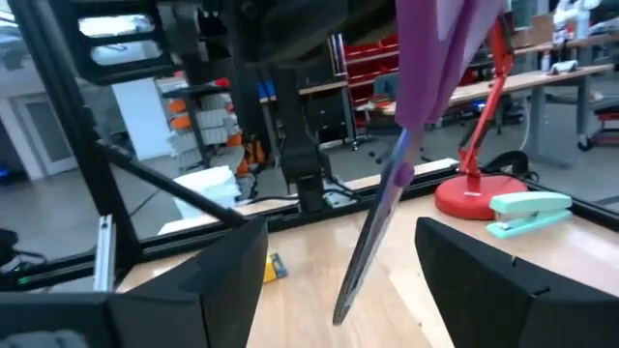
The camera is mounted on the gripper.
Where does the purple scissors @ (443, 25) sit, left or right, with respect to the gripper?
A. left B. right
B. right
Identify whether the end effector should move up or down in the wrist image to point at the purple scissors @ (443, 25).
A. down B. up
B. up
